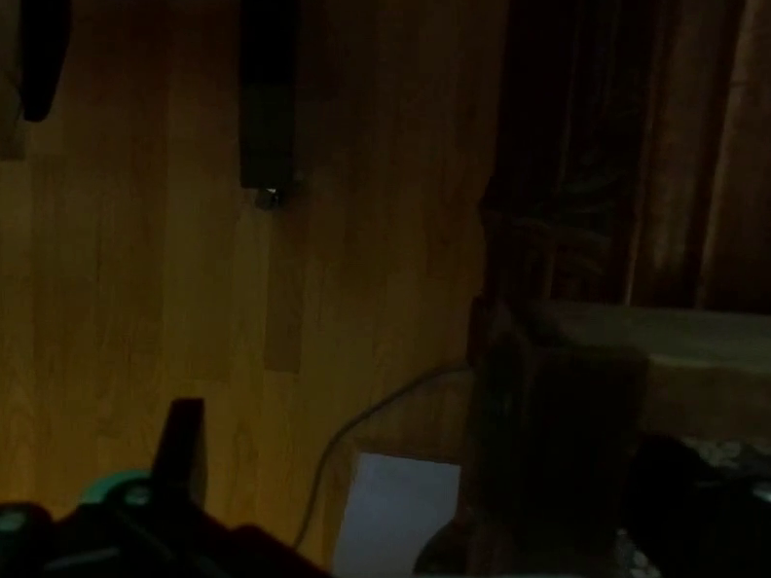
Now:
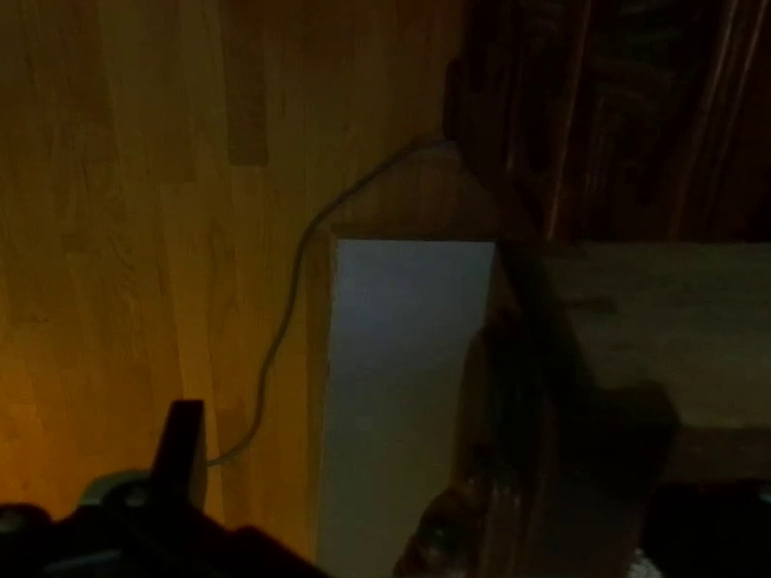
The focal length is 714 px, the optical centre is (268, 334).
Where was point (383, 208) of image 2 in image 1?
[407, 427]
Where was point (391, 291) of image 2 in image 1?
[407, 505]
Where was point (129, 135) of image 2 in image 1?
[175, 333]
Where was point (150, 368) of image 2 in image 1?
hidden
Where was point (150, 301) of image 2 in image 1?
hidden
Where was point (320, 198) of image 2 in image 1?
[346, 410]
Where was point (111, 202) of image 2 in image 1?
[148, 393]
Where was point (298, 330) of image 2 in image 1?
[313, 545]
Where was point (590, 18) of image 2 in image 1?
[557, 213]
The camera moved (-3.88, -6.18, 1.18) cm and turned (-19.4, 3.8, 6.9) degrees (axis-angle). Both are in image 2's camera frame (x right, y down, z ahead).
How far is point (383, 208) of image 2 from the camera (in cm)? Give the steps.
Same point in image 1: (407, 427)
Lens distortion: small
With the camera's turn undone = (407, 427) rotated by (19.4, -3.8, -6.9) degrees = (355, 168)
Shift in y = 168 − 208 = -40 px
Pixels from centre = 168 − 334 = -166 px
Depth = (focal length × move down − pixels from centre × move ahead) / shift = (714 × (-6.18) − (-166) × 1.18) / (-40) = (-4412.52 − (-195.88)) / (-40) = -4216.64 / (-40) = 105.4 cm
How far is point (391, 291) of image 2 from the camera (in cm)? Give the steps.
Same point in image 1: (407, 505)
Lens distortion: small
With the camera's turn undone = (407, 505) rotated by (19.4, -3.8, -6.9) degrees = (360, 245)
Shift in y = 245 − 291 = -46 px
Pixels from centre = 245 − 334 = -89 px
Depth = (focal length × move down − pixels from centre × move ahead) / shift = (714 × (-6.18) − (-89) × 1.18) / (-46) = (-4412.52 − (-105.02)) / (-46) = -4307.5 / (-46) = 93.6 cm
